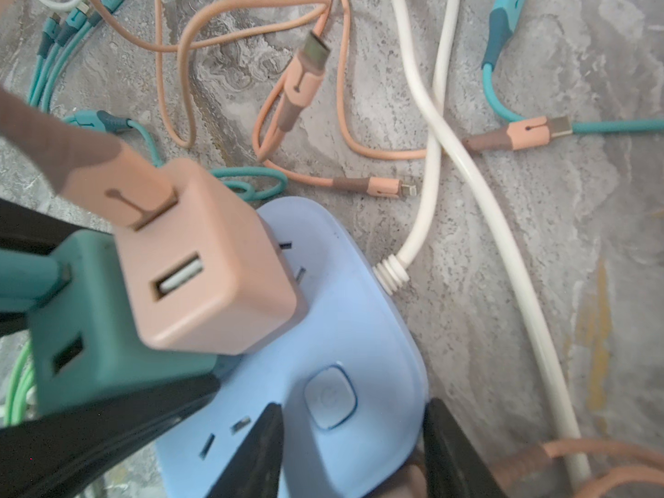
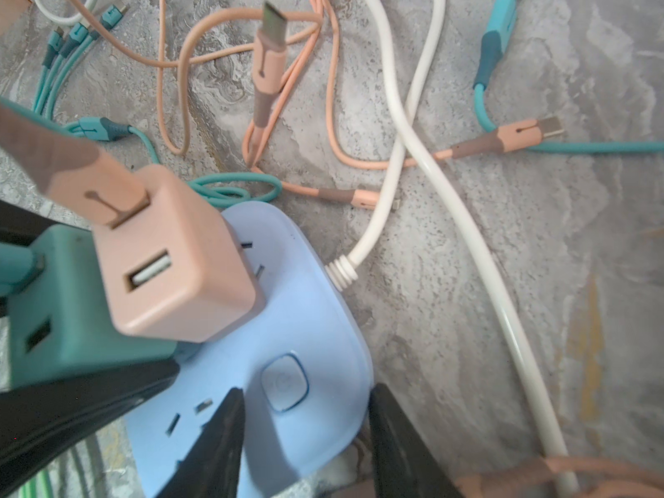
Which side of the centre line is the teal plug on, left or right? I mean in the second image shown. Right
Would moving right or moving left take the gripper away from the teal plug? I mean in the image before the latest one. Right
